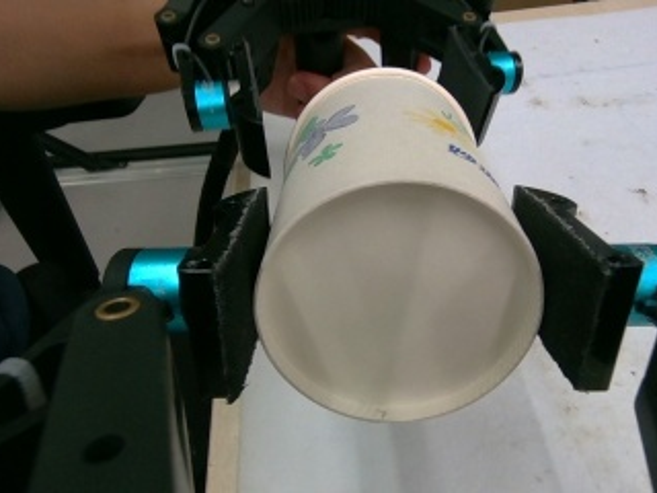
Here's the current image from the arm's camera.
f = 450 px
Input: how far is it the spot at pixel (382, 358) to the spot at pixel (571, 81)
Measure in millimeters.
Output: About 402 millimeters.
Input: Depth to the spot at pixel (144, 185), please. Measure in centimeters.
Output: Approximately 135.8 centimeters.
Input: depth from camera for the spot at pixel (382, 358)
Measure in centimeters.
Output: Depth: 8.8 centimeters.
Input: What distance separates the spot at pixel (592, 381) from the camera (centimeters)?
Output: Maybe 7.9 centimeters.
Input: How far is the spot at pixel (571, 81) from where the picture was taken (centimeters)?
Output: Close to 38.6 centimeters.
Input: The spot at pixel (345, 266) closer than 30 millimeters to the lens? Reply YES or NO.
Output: NO
